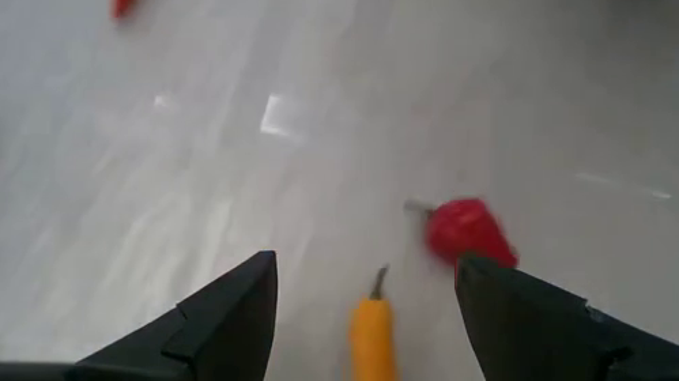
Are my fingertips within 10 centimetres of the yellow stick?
Yep.
